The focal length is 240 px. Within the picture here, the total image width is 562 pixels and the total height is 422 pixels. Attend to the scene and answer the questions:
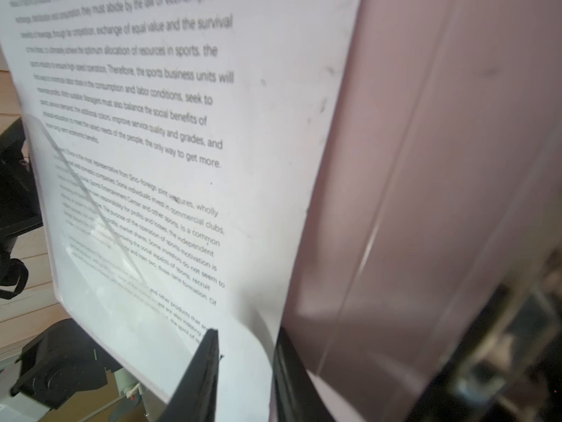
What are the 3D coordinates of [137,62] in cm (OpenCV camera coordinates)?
(-5.1, -4.9, 7.6)

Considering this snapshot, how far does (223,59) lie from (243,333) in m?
0.098

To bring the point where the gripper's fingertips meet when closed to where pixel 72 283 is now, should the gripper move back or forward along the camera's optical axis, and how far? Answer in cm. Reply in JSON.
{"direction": "forward", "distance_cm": 8.5}

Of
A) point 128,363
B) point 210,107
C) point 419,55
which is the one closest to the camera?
point 419,55

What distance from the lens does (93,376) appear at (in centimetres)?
26.7

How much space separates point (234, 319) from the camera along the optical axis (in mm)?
102

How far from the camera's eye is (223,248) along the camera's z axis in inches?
3.59

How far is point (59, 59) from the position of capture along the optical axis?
9.6cm

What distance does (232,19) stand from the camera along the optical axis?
2.29 inches

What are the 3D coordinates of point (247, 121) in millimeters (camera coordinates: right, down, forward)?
(-10, -24, 66)

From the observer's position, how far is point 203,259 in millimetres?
99

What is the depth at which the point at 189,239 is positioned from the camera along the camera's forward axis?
0.323ft

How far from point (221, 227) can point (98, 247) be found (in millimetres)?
111

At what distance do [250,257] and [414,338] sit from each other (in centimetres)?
5.2

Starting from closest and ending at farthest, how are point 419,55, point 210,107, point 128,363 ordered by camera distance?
point 419,55 → point 210,107 → point 128,363

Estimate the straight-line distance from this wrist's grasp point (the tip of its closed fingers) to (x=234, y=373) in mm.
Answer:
34

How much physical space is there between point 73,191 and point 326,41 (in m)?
0.166

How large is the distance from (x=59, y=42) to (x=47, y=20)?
0.012 meters

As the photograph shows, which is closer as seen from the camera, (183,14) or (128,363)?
(183,14)

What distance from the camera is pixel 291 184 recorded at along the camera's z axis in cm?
6.8

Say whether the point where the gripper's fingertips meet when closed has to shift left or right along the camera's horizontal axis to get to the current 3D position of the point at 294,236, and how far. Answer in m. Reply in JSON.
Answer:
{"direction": "right", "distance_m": 0.019}

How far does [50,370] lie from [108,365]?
0.062 m

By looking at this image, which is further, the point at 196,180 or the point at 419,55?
the point at 196,180

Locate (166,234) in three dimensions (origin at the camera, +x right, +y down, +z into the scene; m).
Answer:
(-0.054, 0.010, 0.105)

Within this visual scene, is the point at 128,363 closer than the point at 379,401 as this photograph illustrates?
No

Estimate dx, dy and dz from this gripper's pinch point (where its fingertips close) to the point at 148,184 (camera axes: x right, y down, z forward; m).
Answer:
(-0.044, -0.060, 0.004)

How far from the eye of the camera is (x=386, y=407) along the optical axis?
0.079 m
